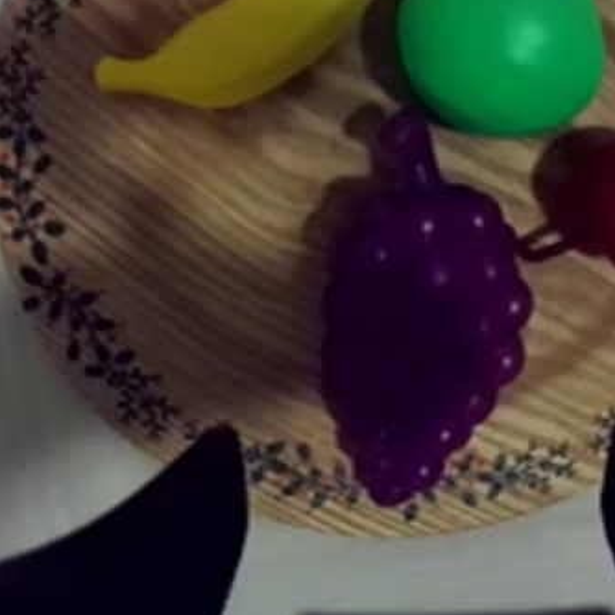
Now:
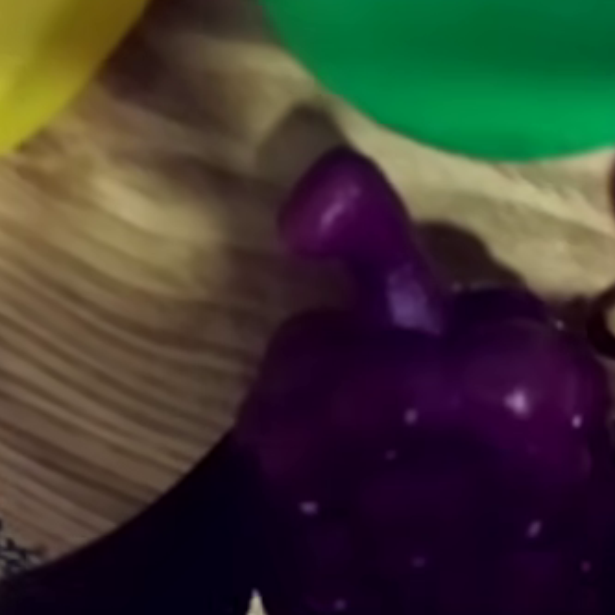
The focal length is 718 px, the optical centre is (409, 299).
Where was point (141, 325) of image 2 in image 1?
[269, 225]
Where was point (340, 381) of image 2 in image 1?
[414, 221]
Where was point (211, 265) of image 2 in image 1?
[318, 193]
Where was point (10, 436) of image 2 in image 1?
[160, 290]
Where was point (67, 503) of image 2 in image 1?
[187, 341]
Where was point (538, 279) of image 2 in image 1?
hidden
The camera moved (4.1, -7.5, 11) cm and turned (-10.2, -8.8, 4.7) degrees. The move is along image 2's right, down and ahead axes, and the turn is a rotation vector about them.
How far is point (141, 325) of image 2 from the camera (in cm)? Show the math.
Match in image 1: (269, 225)
Lens distortion: too large to triangulate
Estimated depth ~ 14.2 cm
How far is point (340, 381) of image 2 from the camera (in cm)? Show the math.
Match in image 1: (414, 221)
Lens distortion: small
With the camera's turn undone = (414, 221) rotated by (10.2, 8.8, -4.7) degrees = (515, 81)
Disparity in y = 81 - 381 = -300 px
Pixels from centre = 81 - 299 = -218 px
Depth = (focal length * move down - pixels from centre * move ahead) / disparity = (718 * (-7.5) - (-218) * 11) / (-300) = (-5385 - (-2398)) / (-300) = -2987 / (-300) = 10.0 cm
